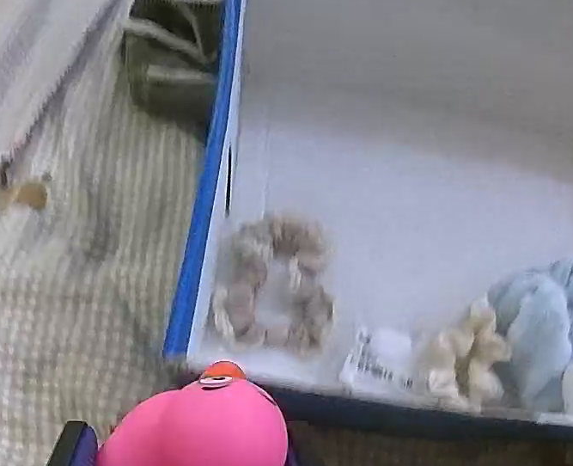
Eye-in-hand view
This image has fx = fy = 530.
What distance separates point (108, 387) from point (96, 149)?
1) 82.4 centimeters
2) 49.2 centimeters
3) 17.5 centimeters
4) 29.4 centimeters

3

Tell me the distance between the camera and point (76, 361).
1) 49.4 centimeters
2) 24.9 centimeters

2

Could you check if point (521, 217) is closer to the camera than 40 centimeters?
1) No
2) Yes

2

How far back from the lens is point (416, 412)?
1) 33.9 centimeters
2) 3.7 centimeters
3) 16.1 centimeters
4) 7.7 centimeters

3

What's the range from the camera to point (552, 421)?
1) 27.3 centimeters
2) 48.6 centimeters
3) 15.3 centimeters

3

